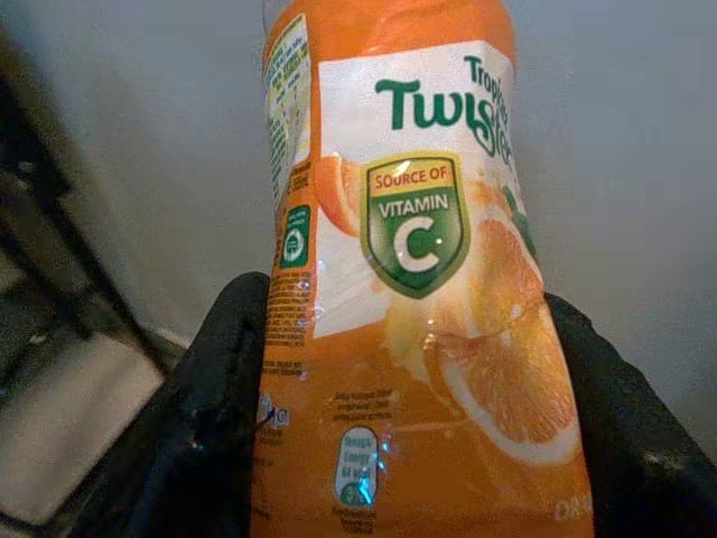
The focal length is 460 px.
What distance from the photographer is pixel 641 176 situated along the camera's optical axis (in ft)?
0.799

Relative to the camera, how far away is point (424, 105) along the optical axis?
7.3cm

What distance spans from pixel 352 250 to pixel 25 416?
961mm

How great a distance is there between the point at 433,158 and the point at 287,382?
0.132 feet

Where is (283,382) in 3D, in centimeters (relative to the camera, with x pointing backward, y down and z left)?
(-6.6, 1.7, 1.1)

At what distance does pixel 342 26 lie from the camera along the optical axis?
0.259 ft

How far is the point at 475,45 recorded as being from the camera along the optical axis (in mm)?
76

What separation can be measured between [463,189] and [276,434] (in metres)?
0.045

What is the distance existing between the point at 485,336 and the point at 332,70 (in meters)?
0.051

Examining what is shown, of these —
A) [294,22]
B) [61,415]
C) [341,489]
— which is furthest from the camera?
[61,415]

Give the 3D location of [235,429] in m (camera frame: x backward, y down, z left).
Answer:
(-0.062, 0.023, 0.017)

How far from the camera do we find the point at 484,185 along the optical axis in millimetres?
71

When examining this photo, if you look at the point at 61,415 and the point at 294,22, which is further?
the point at 61,415

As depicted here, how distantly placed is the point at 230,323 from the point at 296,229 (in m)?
0.019

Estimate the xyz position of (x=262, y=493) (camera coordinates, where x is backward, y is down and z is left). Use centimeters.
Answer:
(-6.4, 3.2, 1.4)

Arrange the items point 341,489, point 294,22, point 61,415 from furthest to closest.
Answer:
point 61,415
point 294,22
point 341,489

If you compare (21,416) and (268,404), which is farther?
(21,416)

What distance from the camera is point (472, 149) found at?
2.82 inches

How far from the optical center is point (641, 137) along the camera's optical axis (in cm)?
23.0

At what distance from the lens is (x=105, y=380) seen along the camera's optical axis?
808 mm

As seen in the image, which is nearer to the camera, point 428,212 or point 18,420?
point 428,212

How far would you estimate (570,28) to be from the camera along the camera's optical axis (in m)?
0.209
